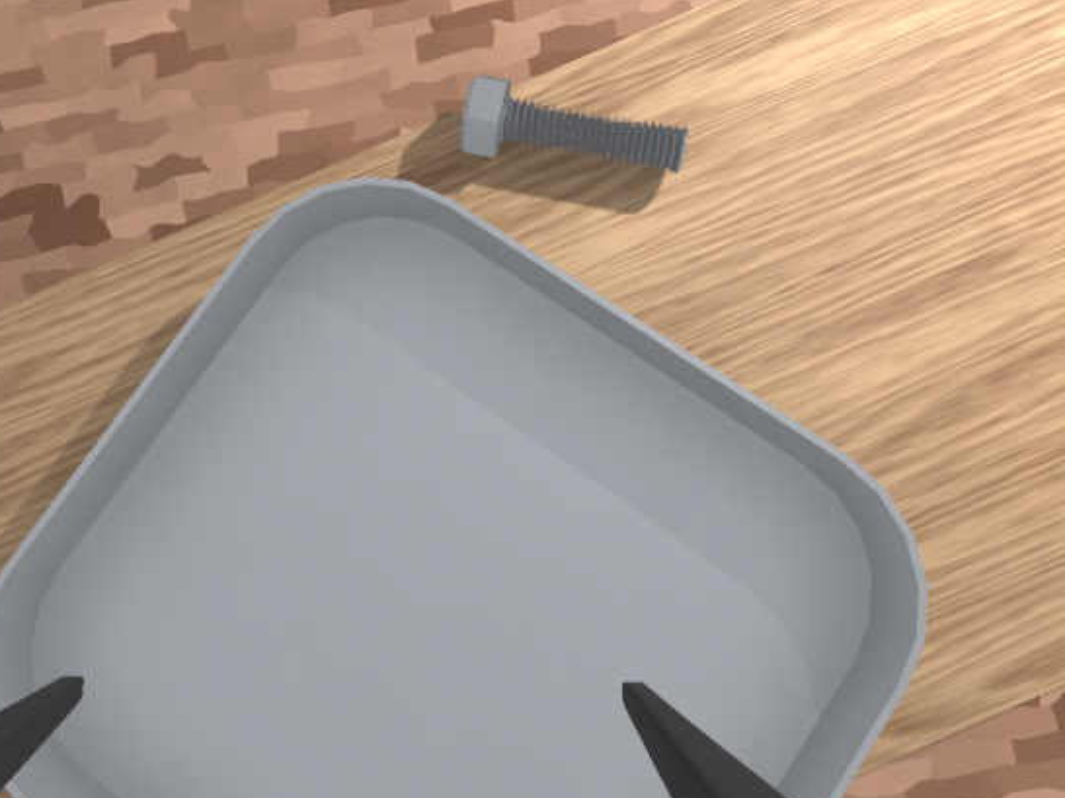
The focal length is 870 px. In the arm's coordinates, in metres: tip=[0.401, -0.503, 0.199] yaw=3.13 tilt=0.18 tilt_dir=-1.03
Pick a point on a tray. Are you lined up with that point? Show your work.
Tray: pixel (441, 547)
Spot straight below the gripper: (447, 573)
Offset right in the image ≈ -0.002 m
Offset up in the image ≈ 0.011 m
Image right, in the arm's axes = (cos(yaw), sin(yaw)) = (cos(3.13), sin(3.13)) = (-1.000, 0.012)
Image up, in the arm's axes = (-sin(yaw), cos(yaw)) = (-0.012, -1.000)
Move = offset right × image right + offset up × image up = -0.002 × (-1.000, 0.012) + 0.011 × (-0.012, -1.000) = (0.002, -0.011) m
Goal = tip + move = (0.401, -0.503) + (0.002, -0.011) = (0.403, -0.514) m
Distance to move = √(0.002² + (-0.011)²) = 0.011 m
Lined up (within 0.02 m)? 0.011 < 0.02, so yes
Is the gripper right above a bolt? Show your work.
Bolt: pixel (562, 129)
Spot straight below the gripper: (447, 573)
Offset right in the image ≈ 0.047 m
Offset up in the image ≈ 0.183 m
Image right, in the arm's axes = (cos(yaw), sin(yaw)) = (cos(3.13), sin(3.13)) = (-1.000, 0.012)
Image up, in the arm's axes = (-sin(yaw), cos(yaw)) = (-0.012, -1.000)
Move = offset right × image right + offset up × image up = 0.047 × (-1.000, 0.012) + 0.183 × (-0.012, -1.000) = (-0.049, -0.182) m
Goal = tip + move = (0.401, -0.503) + (-0.049, -0.182) = (0.352, -0.685) m
Distance to move = √((-0.049)² + (-0.182)²) = 0.188 m
Lined up (within 0.02 m)? 0.188 ≥ 0.02, so no
